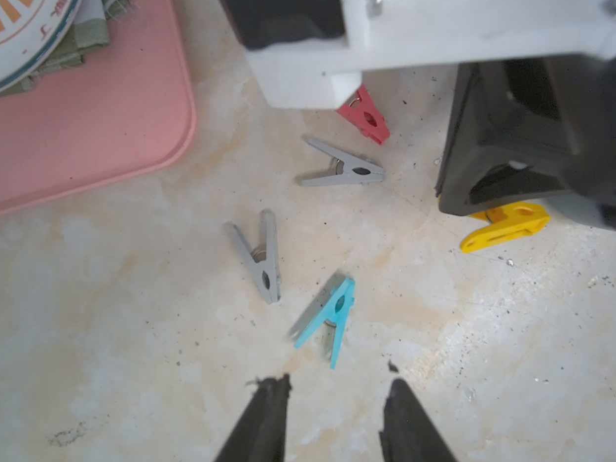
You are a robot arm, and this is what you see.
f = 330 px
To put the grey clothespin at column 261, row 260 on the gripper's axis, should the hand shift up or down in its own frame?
Go down.
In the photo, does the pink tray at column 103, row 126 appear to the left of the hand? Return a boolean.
True
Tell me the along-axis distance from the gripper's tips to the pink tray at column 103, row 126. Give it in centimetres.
Around 16.5 centimetres to go.
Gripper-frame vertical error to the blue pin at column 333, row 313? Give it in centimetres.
It's 6.9 centimetres down.
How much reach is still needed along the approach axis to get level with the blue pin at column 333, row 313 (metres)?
0.096 metres.
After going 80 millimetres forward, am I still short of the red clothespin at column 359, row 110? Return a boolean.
True
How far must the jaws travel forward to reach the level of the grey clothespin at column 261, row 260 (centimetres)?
Close to 11.3 centimetres.
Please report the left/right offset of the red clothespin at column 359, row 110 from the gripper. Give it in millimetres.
Close to 24 millimetres right.
